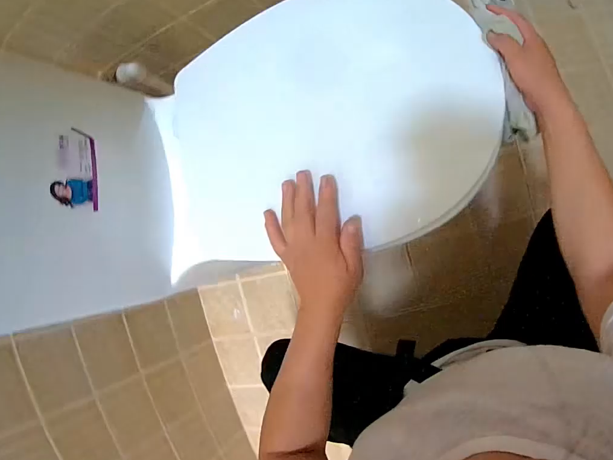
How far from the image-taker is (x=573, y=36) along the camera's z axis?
63.6 cm

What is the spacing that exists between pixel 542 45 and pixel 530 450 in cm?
39.9

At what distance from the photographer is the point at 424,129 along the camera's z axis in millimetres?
383

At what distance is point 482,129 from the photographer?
14.34 inches

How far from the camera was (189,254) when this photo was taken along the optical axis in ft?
1.78

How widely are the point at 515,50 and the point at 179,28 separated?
67.8 centimetres

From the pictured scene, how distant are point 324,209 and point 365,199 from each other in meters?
0.05

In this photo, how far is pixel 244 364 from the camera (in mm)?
984

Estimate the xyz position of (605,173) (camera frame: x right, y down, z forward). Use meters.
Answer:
(0.306, -0.053, 0.287)

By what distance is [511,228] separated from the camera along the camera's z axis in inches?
28.37

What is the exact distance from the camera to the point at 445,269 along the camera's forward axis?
2.563 ft

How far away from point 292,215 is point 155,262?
0.29 metres

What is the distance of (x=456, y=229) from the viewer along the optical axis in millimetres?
763

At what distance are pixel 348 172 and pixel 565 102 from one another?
0.842ft

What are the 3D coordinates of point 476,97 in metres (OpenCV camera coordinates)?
(0.186, -0.147, 0.360)

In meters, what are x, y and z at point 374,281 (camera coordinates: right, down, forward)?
(0.155, 0.120, 0.850)

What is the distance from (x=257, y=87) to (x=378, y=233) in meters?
0.24

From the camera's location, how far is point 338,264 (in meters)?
0.39
